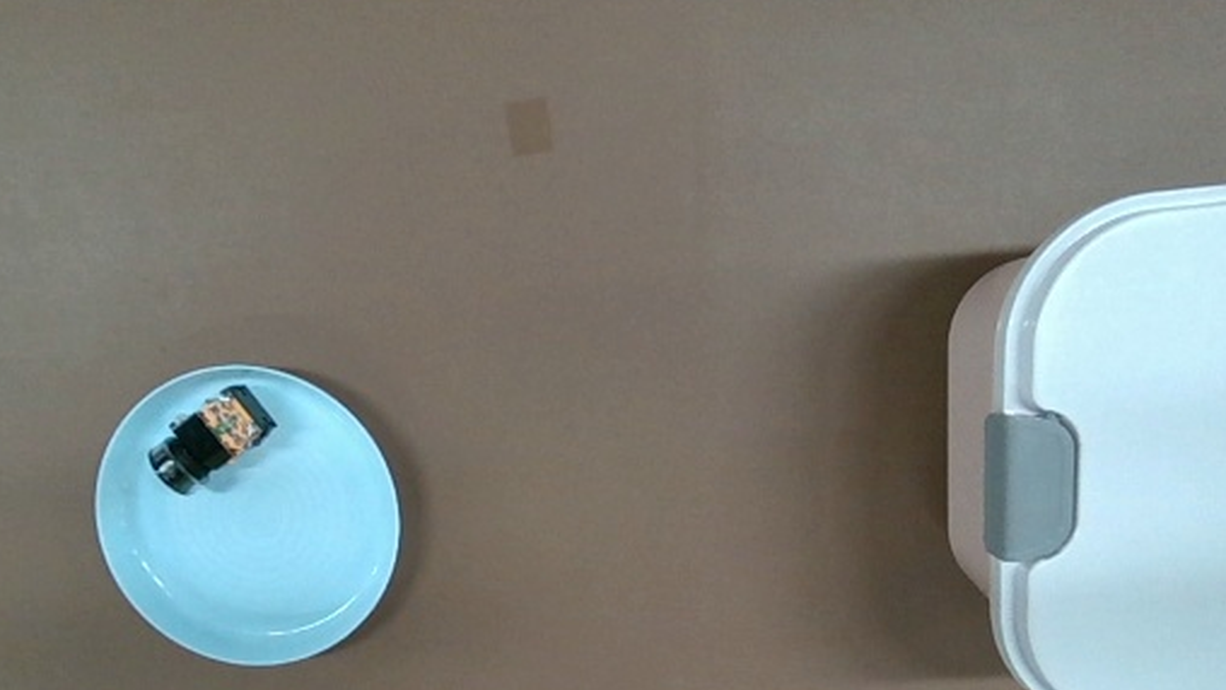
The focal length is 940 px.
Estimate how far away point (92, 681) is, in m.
0.60
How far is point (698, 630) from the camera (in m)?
0.58
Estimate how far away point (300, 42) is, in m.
0.52
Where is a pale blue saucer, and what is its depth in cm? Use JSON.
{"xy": [259, 568], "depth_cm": 57.5}
